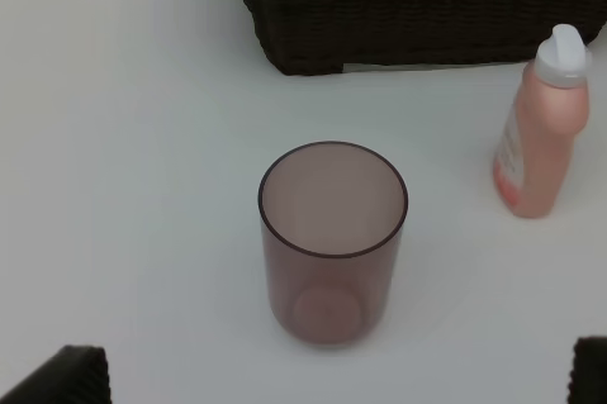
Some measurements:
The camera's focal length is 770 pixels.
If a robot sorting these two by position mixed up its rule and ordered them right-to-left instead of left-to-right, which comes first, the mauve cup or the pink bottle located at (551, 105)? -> The pink bottle.
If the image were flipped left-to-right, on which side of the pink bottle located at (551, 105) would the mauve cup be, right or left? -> Right.
